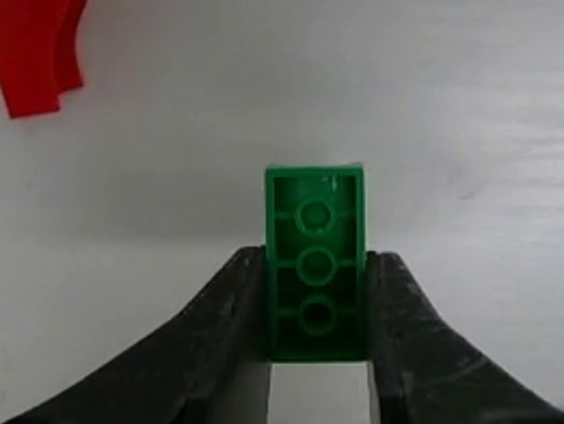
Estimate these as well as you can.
which one closer to camera, the green brick at 316,232 or the point at 465,280? Reply in plain English. Answer: The nearer one is the green brick at 316,232.
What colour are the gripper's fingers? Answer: Black or dark grey
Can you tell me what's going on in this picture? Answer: A dark two-fingered gripper is holding a green toy brick with its hollow underside showing, above a pale surface with part of a red object in the upper left corner.
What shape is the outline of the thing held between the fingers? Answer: Rectangular
Next: the point at 459,14 or the point at 11,310, which is closer to the camera? Reply in plain English. Answer: The point at 459,14 is nearer.
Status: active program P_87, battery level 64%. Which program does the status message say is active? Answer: The active program is P_87.
What distance separates the point at 411,135 from the camera? Reply in plain English. Answer: The camera is 16.9 centimeters from the point at 411,135.
